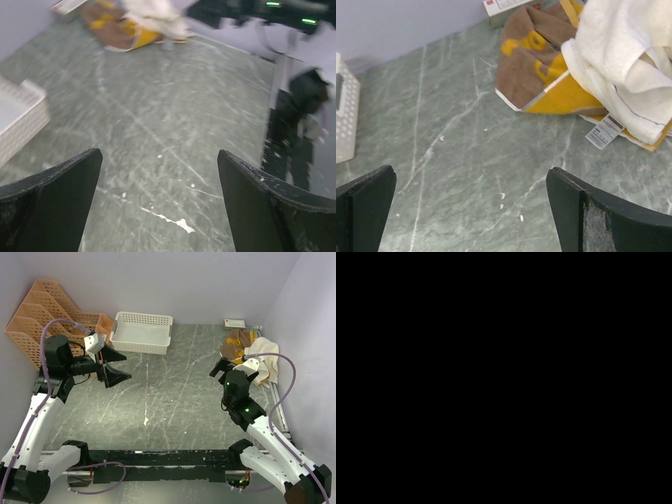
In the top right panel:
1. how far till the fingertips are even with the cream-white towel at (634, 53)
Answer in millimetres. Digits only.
200
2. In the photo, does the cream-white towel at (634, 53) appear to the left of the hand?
no
